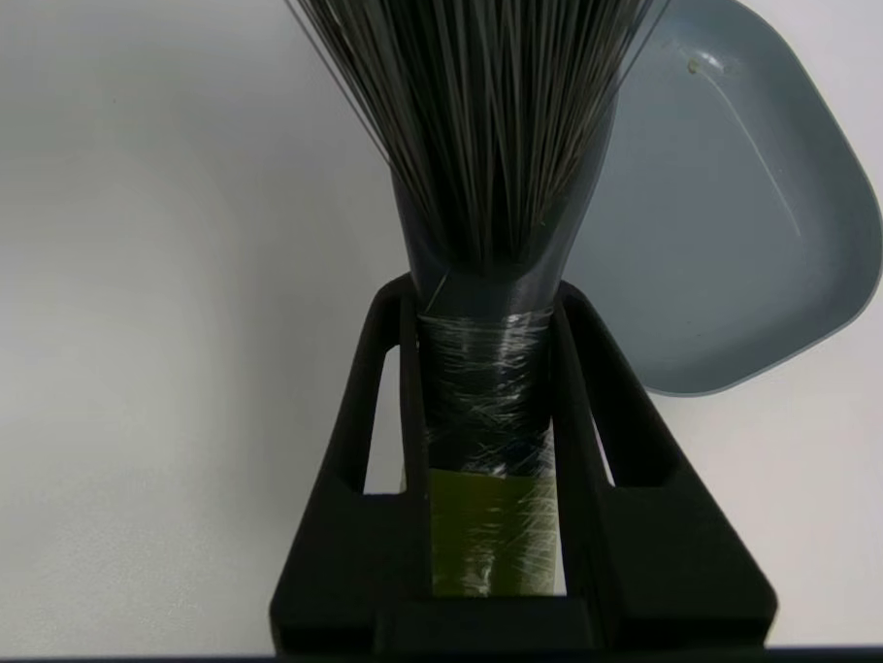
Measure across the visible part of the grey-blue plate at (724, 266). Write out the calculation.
True size ≈ 11.4 cm
Opposite edges: (628, 80), (795, 353)
Size in the image = sqrt((795 - 628)^2 + (353 - 80)^2) = 320 px
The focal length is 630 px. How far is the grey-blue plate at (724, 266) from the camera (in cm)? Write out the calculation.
Depth = focal length * true size / size in the image = 630 * 11.4 / 320 = 22.4 cm
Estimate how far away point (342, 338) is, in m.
0.188
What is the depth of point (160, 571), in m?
0.160
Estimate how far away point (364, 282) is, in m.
0.194
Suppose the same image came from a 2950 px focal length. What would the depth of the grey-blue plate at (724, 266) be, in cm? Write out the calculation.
Depth = focal length * true size / size in the image = 2950 * 11.4 / 320 = 105.1 cm
